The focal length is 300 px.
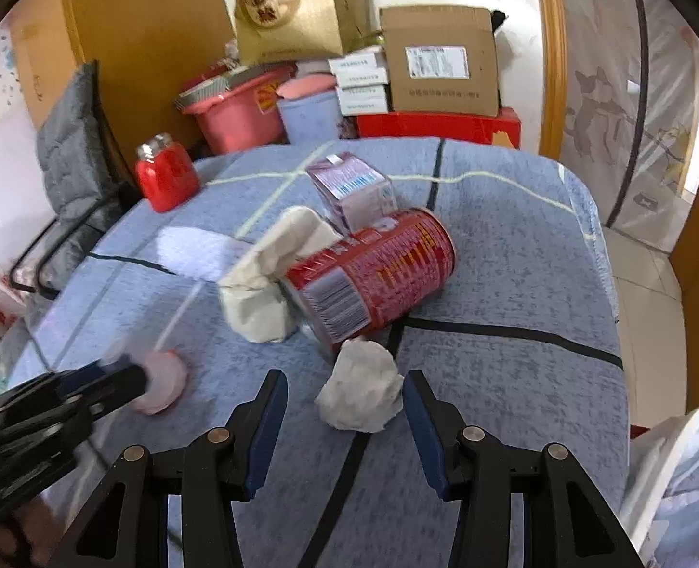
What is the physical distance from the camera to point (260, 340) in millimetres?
162

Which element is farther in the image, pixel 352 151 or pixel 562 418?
pixel 352 151

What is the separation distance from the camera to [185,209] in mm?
333

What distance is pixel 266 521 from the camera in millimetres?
96

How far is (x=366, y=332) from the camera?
0.445ft

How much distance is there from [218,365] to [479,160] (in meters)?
0.31

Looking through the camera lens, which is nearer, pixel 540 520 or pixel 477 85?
pixel 540 520

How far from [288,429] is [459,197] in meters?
0.22

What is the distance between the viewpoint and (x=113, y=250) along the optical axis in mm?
312

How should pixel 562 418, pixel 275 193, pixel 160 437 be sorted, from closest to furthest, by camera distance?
pixel 562 418 < pixel 160 437 < pixel 275 193

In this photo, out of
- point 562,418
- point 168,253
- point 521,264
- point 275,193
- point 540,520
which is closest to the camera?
point 540,520

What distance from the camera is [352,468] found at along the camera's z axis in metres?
0.11

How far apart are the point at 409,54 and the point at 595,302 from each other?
0.61m

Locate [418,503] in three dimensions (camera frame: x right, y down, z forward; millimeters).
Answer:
(29, 89, 95)

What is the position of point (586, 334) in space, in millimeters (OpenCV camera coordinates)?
(137, 26, 129)

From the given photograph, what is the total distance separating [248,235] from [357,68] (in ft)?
1.79

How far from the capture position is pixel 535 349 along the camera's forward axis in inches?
5.02

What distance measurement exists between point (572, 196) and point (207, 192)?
43.7cm

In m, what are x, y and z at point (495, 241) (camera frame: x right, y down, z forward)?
(0.101, -0.031, 0.187)

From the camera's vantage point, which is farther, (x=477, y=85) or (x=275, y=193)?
(x=477, y=85)

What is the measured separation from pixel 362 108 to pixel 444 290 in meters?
0.63

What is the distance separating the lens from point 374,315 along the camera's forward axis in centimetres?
13.2

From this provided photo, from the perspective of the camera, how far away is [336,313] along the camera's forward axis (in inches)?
4.88
